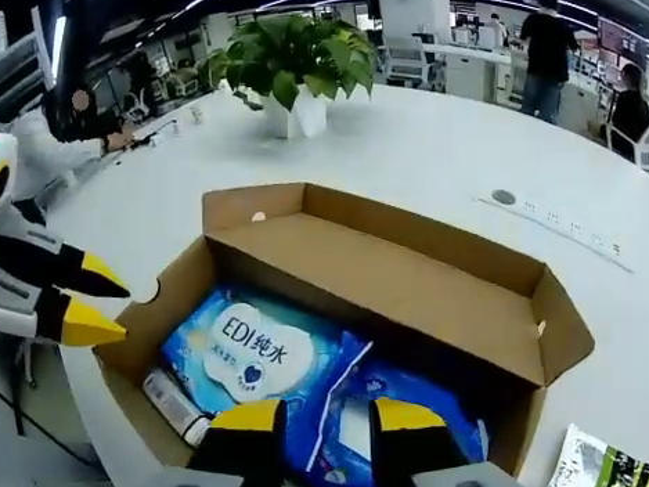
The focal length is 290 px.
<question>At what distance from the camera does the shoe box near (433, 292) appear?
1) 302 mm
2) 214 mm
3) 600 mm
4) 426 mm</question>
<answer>2</answer>
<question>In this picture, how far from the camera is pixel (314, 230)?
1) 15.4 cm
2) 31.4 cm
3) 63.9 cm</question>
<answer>2</answer>
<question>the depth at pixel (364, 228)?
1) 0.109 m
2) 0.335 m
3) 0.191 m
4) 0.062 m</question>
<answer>2</answer>
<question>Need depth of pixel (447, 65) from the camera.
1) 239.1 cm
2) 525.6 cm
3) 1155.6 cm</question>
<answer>1</answer>
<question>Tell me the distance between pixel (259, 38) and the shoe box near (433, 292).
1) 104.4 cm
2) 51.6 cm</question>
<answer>2</answer>
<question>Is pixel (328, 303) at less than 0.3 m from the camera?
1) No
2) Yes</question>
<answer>2</answer>
